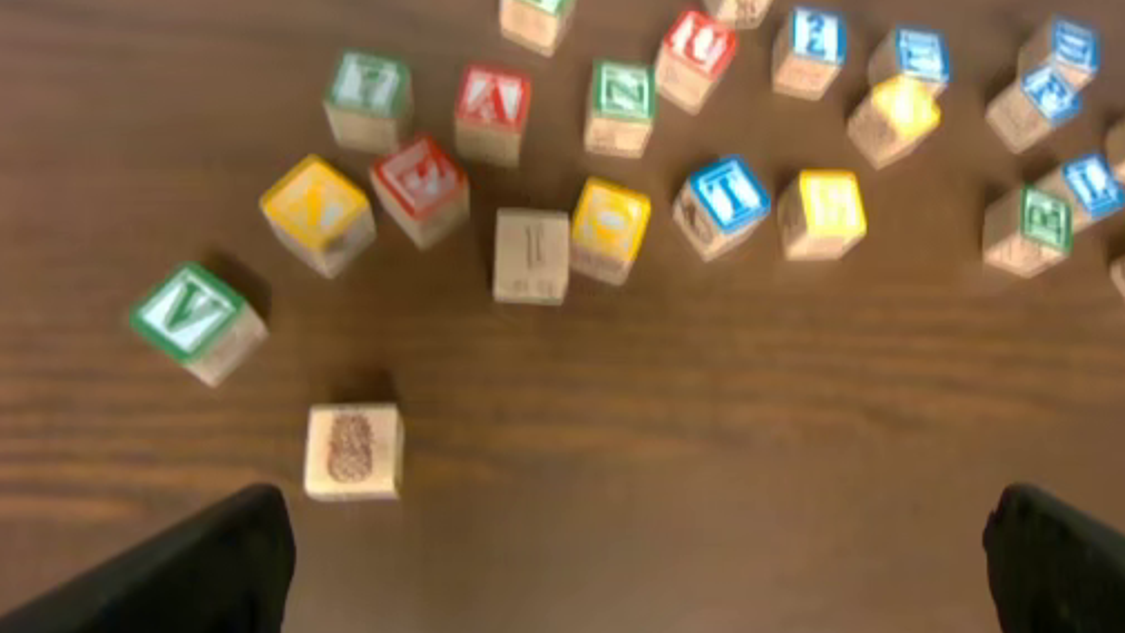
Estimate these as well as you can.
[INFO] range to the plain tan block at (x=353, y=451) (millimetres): 257
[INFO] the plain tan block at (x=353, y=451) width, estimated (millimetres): 32
